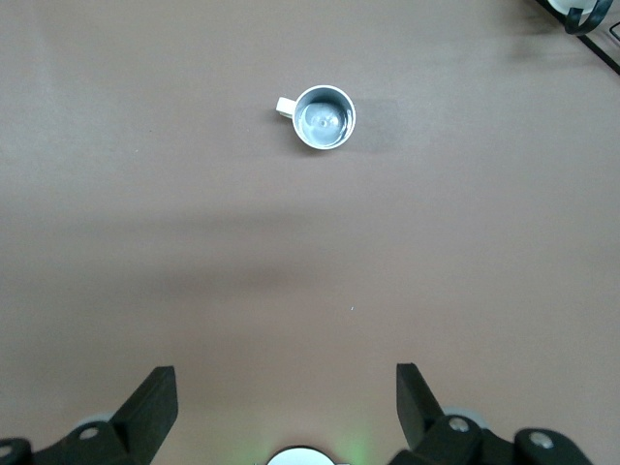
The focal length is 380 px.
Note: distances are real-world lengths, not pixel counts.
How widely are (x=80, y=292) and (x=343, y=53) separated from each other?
1.951 ft

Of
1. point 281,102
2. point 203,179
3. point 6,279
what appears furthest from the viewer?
point 6,279

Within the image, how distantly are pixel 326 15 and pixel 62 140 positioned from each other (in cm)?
46.1

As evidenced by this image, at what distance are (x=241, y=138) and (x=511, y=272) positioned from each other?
49.5 centimetres

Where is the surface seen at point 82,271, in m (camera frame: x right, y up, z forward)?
(-0.398, -0.065, 0.645)

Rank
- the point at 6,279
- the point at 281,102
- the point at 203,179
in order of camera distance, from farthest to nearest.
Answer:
1. the point at 6,279
2. the point at 203,179
3. the point at 281,102

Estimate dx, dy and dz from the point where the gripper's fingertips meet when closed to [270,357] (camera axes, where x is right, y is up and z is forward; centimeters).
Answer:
(-6.4, -16.2, 50.6)

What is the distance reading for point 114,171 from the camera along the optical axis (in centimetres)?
60.8

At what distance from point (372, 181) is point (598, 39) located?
0.382 m

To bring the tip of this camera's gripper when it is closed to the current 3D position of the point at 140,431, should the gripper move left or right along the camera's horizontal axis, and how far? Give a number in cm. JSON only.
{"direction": "left", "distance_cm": 4.4}

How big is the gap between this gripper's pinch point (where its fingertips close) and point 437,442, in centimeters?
7.9

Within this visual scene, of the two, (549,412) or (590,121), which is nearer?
(590,121)

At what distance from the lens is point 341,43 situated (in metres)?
0.558

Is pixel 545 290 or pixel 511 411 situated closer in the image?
pixel 545 290

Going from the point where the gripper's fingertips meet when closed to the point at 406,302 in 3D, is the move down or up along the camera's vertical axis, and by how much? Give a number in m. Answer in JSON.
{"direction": "down", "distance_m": 0.058}

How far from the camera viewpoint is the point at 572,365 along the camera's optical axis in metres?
0.656

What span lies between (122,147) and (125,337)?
334 millimetres

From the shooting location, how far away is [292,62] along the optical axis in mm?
565

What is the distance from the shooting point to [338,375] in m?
0.673

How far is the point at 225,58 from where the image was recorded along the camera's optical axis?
0.567m

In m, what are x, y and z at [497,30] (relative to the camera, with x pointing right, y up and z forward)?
(0.272, 0.300, 0.547)

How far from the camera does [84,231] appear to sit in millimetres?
630

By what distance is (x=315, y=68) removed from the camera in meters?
0.567

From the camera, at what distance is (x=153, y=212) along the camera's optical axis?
62.0cm

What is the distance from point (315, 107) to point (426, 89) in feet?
0.565

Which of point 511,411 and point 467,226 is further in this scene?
point 511,411

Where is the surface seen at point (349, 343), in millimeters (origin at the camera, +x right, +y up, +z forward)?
(65, -193, 660)
